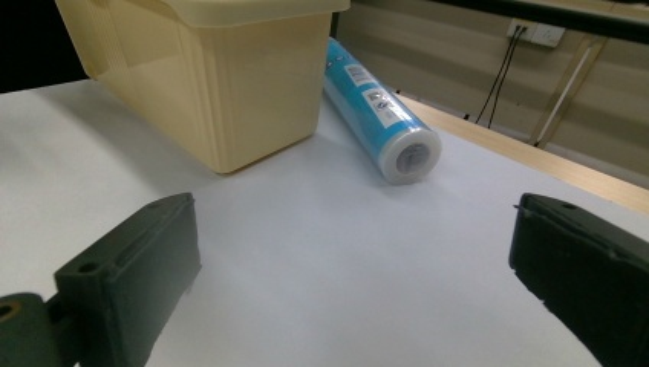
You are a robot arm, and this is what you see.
### The surface at (554, 185) or the surface at (326, 199): which one is nearer the camera?
The surface at (326, 199) is closer to the camera.

### The blue roll at (381, 115) or the surface at (626, 135): which one is nearer the camera?
The blue roll at (381, 115) is closer to the camera.

### The surface at (156, 87) or the surface at (443, 17): which one is nearer the camera?
The surface at (156, 87) is closer to the camera.

### distance camera the surface at (208, 283)
About 21.8 cm.

### Need depth of the surface at (274, 250) from the camera.
It's about 24.4 cm away.

### how far is it the surface at (208, 283) to the blue roll at (381, 115)
21.0 cm or so.

